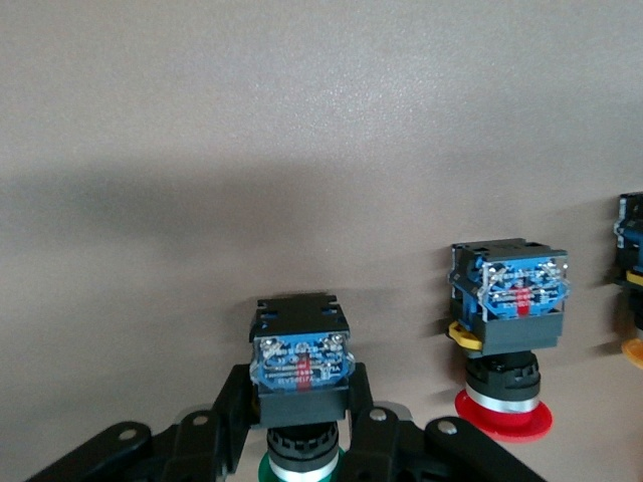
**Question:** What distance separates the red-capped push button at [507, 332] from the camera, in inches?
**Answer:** 5.7 inches

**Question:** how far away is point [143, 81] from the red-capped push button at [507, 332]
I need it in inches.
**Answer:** 6.4 inches

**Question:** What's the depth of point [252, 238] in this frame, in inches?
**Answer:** 6.1 inches

